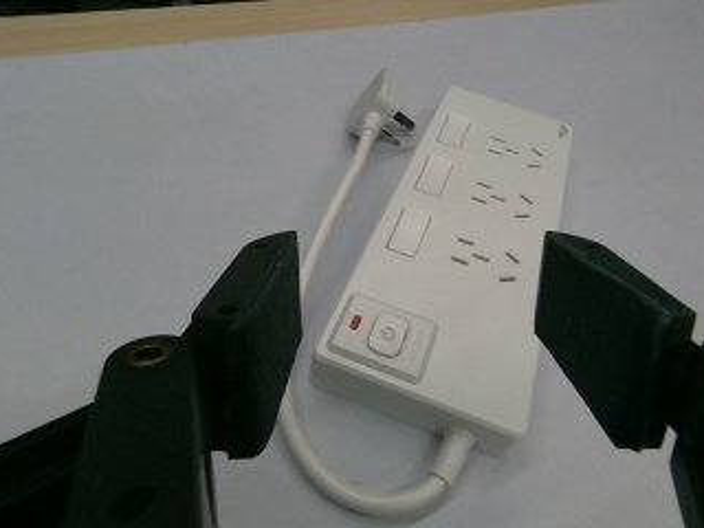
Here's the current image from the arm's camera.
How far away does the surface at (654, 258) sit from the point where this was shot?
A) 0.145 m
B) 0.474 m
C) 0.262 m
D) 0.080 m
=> C
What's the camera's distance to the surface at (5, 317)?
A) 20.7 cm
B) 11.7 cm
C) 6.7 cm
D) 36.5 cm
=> A
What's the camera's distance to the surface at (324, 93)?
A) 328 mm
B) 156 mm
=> A
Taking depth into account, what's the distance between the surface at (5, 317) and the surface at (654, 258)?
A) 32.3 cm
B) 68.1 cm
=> A
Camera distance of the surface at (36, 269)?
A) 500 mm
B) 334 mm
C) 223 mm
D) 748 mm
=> C
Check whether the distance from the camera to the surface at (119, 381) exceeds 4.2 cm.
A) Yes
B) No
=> A
